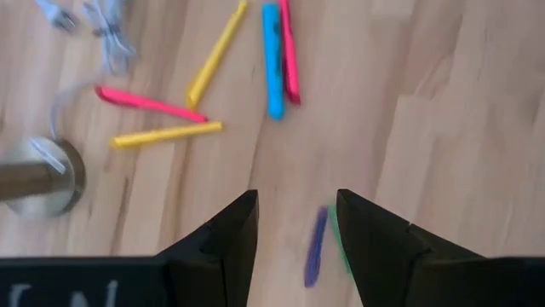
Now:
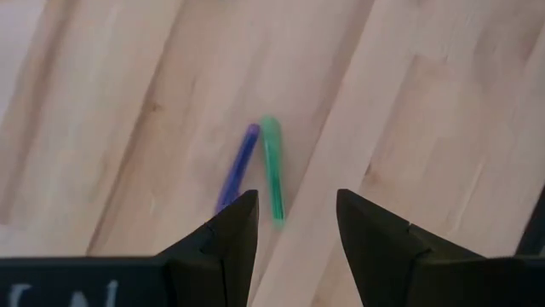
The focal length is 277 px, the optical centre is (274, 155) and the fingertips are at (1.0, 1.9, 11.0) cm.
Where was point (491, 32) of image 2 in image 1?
[499, 105]
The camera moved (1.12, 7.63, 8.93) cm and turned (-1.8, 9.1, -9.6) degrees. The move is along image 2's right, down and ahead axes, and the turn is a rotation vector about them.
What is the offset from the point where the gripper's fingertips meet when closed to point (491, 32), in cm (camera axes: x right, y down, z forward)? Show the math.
Match in image 1: (499, 105)
Lens distortion: small
With the camera's turn undone = (499, 105) rotated by (1.8, -9.1, 9.6) degrees = (440, 133)
Parallax in y = 133 − 32 = 101 px
Pixels from centre = 133 − 155 = -22 px
Depth = (focal length × move down − pixels from centre × move ahead) ÷ parallax = (277 × 7.63 − (-22) × 8.93) ÷ 101 = (2113.51 − (-196.46)) ÷ 101 = 2309.97 ÷ 101 = 22.9 cm
Right of the camera ≈ 18.2 cm
Down from the camera ≈ -10.3 cm
Offset = (right, down, depth) − fingertips = (18.2, -10.3, 22.9) − (1.0, 1.9, 11.0) = (17.2, -12.2, 11.9) cm
Between the fingers? no
